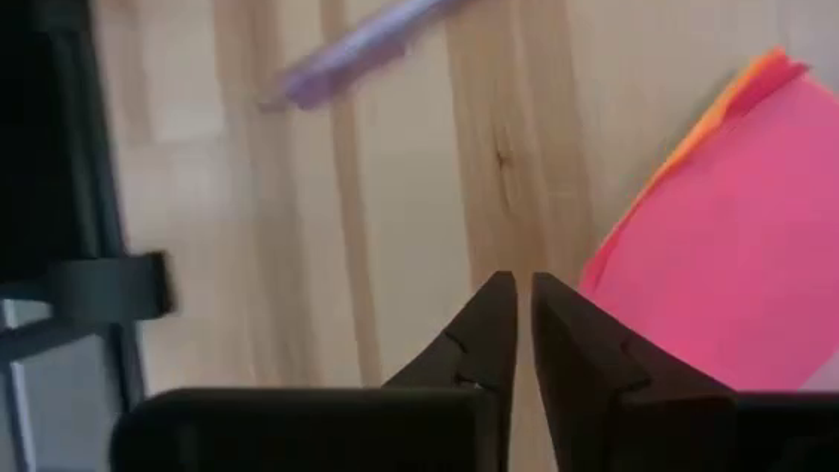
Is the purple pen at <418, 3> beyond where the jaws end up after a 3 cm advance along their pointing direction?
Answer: yes
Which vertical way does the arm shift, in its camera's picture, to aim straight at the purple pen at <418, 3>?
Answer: up
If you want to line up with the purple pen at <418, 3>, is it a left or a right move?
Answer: left
